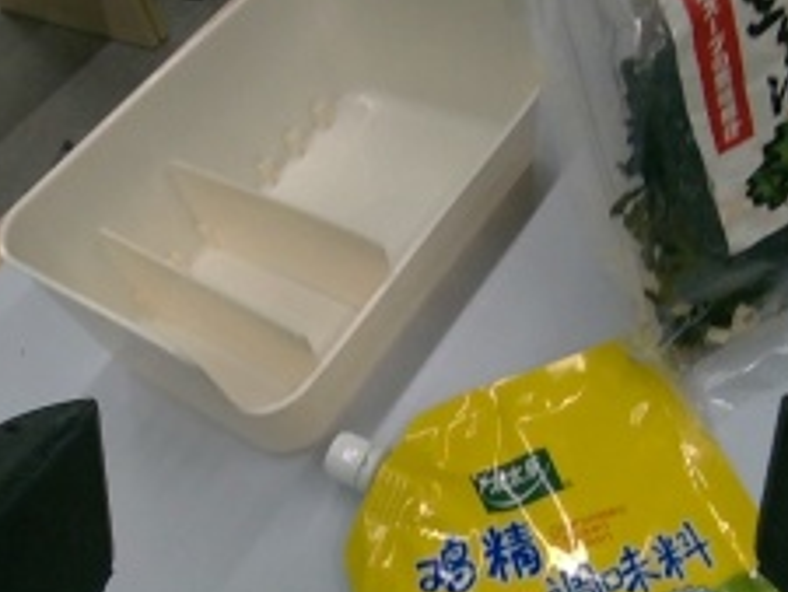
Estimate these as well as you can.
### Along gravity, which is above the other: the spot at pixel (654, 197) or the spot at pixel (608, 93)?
spot at pixel (608, 93)

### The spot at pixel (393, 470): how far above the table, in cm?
1.7

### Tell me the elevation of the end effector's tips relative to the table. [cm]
18.3

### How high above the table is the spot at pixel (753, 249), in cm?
5.5

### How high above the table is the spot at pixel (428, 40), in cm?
4.6

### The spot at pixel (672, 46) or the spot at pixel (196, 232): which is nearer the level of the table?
spot at pixel (196, 232)

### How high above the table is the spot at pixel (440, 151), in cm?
0.0

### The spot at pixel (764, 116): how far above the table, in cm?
10.0

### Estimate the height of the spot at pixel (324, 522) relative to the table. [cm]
0.0

